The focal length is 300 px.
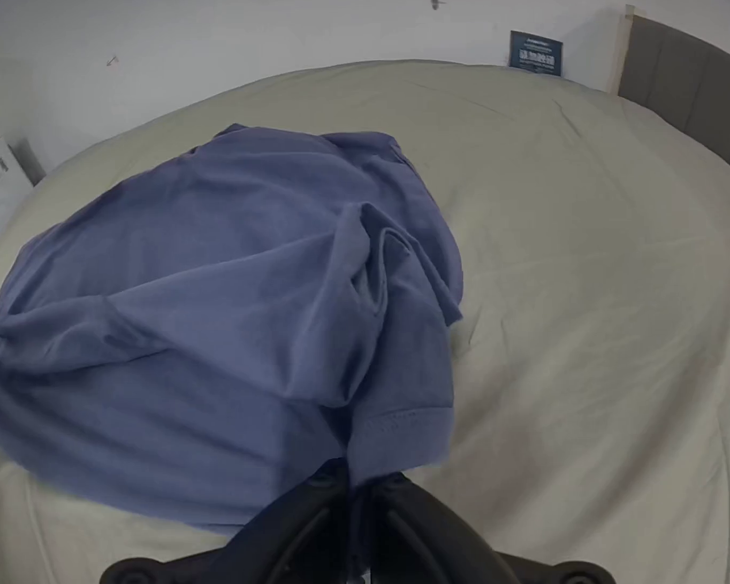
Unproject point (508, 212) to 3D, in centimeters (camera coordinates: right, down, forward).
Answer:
(10.3, -6.0, 20.3)

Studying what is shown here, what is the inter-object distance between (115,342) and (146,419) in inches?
2.10

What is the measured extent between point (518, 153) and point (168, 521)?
15.18 inches

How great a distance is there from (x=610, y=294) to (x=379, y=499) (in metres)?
0.18

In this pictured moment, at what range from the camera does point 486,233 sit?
189mm

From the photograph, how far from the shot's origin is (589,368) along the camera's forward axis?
0.13m

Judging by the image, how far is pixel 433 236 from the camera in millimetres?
177

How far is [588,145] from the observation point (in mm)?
282

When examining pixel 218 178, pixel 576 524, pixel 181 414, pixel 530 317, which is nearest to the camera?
pixel 576 524

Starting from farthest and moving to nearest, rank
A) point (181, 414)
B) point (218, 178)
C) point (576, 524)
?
point (218, 178) → point (181, 414) → point (576, 524)

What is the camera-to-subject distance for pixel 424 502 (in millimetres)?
67

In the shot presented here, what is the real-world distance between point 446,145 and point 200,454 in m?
0.31

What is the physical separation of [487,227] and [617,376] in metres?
0.12

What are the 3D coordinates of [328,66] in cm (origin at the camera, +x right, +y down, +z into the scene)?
(-9.8, -62.9, 69.7)

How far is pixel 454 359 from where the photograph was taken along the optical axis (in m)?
0.14

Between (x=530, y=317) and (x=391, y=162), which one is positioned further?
(x=391, y=162)

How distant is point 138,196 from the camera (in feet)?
0.80

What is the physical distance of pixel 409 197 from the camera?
0.646 feet

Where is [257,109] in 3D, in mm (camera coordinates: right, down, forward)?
(-176, -310, 435)

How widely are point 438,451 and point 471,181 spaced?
203 mm

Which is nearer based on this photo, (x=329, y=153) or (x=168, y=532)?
(x=168, y=532)

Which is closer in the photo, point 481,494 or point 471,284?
point 481,494

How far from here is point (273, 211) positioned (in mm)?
200
